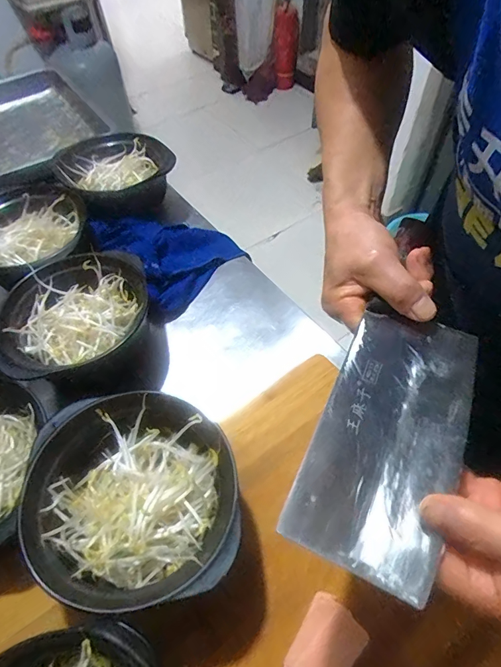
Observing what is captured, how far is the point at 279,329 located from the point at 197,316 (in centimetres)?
12.0

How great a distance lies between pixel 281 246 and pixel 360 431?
1.509 m

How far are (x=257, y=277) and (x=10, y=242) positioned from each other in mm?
344

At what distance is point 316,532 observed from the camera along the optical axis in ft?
0.803

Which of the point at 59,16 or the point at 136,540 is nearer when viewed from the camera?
the point at 136,540

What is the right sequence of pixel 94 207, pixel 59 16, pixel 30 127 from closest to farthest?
pixel 94 207 < pixel 30 127 < pixel 59 16

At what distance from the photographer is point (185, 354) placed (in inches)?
21.39

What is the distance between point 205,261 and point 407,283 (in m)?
0.354

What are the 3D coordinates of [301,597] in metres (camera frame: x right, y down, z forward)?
(0.045, 0.229, 0.351)

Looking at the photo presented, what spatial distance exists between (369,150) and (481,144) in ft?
0.453

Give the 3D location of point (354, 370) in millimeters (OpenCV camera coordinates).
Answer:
(79, 28, 308)

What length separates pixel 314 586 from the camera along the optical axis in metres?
0.354

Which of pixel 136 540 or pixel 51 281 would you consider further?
pixel 51 281

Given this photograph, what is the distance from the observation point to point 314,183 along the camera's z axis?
6.316 ft

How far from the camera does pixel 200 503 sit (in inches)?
13.83

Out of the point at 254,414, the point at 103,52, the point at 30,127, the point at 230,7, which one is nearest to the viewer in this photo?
the point at 254,414

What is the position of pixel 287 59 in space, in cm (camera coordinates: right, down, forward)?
(20.9, -152.7, 229.4)

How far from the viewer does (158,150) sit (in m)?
0.693

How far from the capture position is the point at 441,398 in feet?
0.969

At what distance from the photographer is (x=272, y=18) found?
2.200 meters

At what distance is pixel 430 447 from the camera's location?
0.277 meters

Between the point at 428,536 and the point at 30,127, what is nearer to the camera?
the point at 428,536

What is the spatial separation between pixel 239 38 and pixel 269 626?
2.631m
